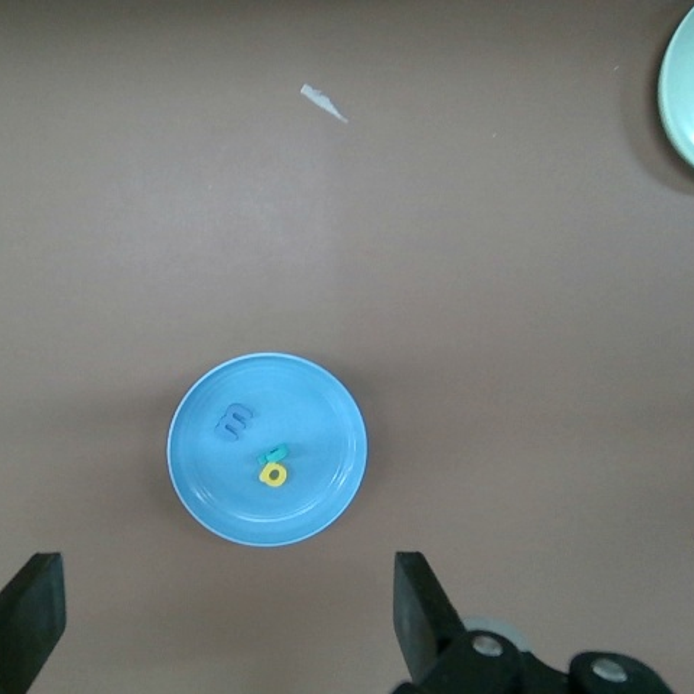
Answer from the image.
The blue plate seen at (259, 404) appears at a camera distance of 22 inches.
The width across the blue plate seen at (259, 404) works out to 8 inches.
